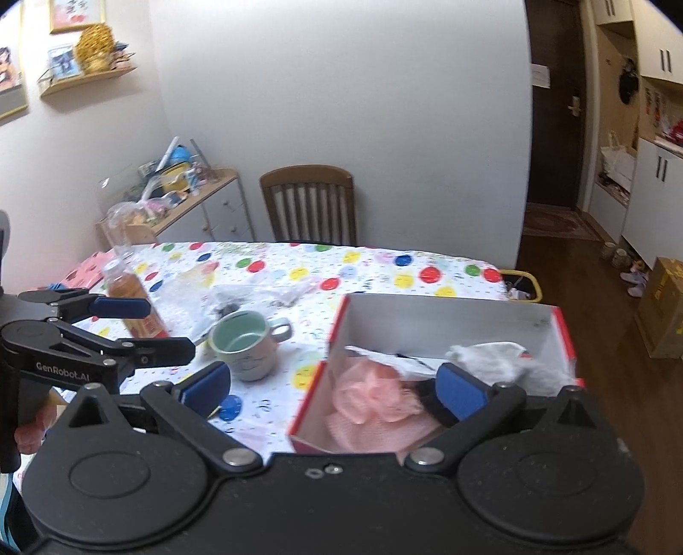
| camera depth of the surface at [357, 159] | 1241 mm. |
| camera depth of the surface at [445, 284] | 569 mm. |
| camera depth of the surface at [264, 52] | 1014 mm. |
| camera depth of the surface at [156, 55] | 1054 mm. |
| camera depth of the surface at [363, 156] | 1226 mm. |
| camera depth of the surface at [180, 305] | 624 mm. |
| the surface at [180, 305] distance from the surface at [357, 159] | 945 mm. |
